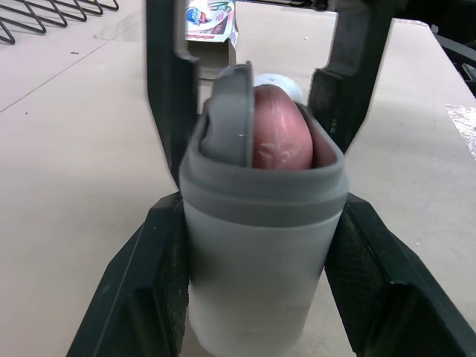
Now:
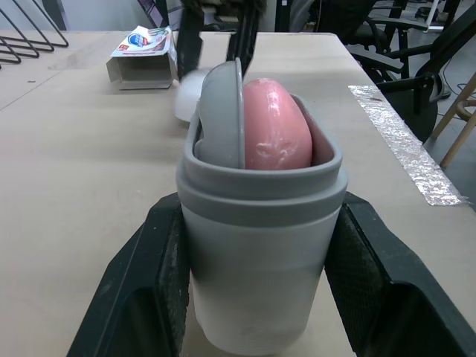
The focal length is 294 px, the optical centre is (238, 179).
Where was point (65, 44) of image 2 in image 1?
[115, 6]
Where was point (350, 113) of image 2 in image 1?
[448, 148]
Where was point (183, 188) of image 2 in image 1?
on the gripper
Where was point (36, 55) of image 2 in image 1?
[84, 18]
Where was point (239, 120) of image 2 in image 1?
moved
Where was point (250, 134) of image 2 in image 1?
moved
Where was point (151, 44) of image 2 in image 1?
[209, 22]
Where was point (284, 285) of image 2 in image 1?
on the gripper
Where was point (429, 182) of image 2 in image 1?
out of view
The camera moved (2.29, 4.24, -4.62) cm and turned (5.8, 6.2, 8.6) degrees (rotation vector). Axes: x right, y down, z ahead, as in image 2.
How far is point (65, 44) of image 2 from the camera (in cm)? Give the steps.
Match in image 1: (115, 6)
Lens distortion: small
Without the rotation = (115, 6) rotated by (-5.8, -6.2, -8.6) degrees = (60, 58)
Parallax in y = 58 - 44 = 14 px
Pixels from centre = 58 - 179 = -121 px
Depth = (focal length · move down - pixels from centre · move ahead) / parallax = (294 · 4.24 - (-121) · (-4.62)) / 14 = (1246.56 - 559.02) / 14 = 687.54 / 14 = 49.1 cm
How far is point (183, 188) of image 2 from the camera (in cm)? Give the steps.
Match in image 1: it moves with the camera, so can't triangulate
Estimated depth ≈ 6.9 cm
